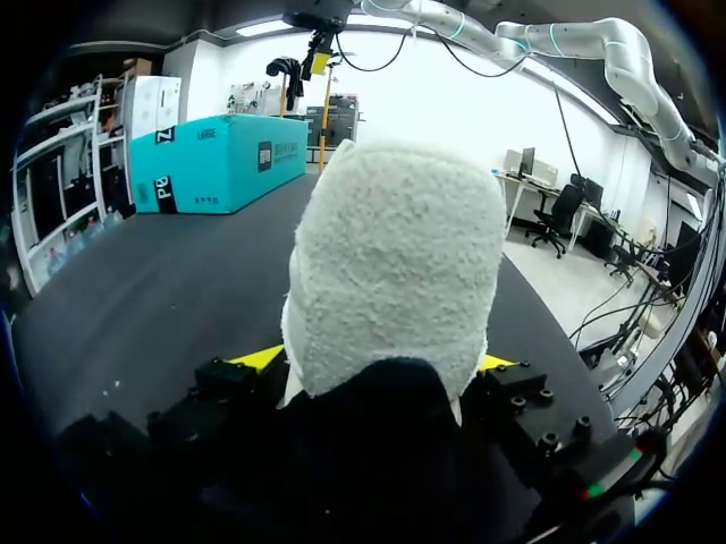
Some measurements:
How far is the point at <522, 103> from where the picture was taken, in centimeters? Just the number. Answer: 230.9
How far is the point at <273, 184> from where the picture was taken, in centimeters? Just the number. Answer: 45.2
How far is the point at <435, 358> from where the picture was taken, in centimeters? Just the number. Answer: 6.2
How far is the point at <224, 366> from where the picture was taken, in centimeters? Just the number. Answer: 6.7
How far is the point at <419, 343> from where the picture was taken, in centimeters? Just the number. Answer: 6.1
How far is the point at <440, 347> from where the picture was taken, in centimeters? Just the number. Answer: 6.2
